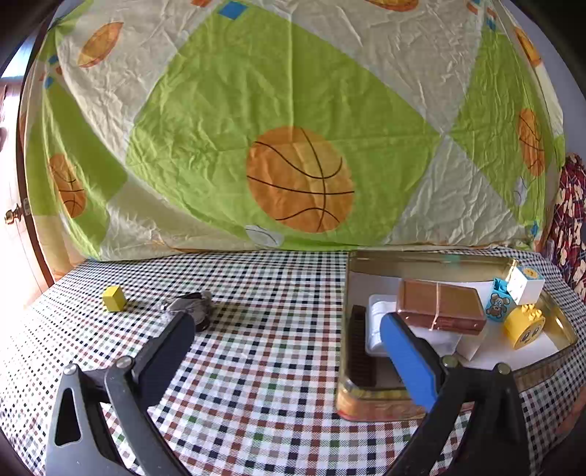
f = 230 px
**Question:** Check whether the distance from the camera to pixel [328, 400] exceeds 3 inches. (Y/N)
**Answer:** Y

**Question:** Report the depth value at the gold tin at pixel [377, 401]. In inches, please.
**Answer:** 4.3

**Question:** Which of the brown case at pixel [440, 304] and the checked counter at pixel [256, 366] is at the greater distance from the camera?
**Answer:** checked counter

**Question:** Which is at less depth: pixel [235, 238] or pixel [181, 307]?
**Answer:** pixel [181, 307]

